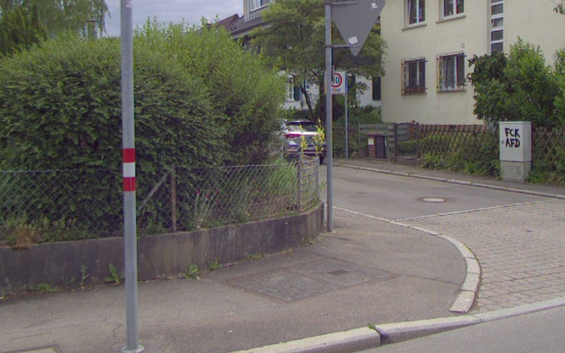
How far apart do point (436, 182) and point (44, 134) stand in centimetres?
1142

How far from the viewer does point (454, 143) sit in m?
18.1

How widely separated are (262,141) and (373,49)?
698 inches

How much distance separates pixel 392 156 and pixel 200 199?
1513 centimetres

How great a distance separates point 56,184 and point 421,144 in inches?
609

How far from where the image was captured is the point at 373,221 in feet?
30.8

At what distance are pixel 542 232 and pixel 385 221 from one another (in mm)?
2275

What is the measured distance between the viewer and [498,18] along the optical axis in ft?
70.2

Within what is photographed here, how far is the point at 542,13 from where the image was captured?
19857mm

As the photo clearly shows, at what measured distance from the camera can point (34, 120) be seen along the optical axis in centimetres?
534

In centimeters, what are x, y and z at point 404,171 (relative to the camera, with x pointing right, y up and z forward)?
(351, 16, 1784)

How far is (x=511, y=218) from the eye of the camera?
10.5m

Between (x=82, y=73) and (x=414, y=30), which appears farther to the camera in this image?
(x=414, y=30)

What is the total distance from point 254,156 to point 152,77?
1.90m

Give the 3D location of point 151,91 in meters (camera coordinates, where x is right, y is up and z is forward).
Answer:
(-1.28, 0.79, 5.87)

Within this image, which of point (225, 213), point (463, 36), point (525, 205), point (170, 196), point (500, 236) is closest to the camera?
point (170, 196)

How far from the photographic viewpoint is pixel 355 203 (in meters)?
12.0

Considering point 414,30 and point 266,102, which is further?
point 414,30

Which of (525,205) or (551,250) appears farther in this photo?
(525,205)

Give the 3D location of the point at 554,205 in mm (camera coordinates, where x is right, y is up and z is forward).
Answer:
(5124, -510, 11760)

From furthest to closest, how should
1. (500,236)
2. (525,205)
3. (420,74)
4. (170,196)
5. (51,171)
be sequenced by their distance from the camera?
(420,74) > (525,205) > (500,236) > (170,196) > (51,171)

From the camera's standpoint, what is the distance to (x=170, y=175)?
20.0ft

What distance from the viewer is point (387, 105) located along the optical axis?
2733cm
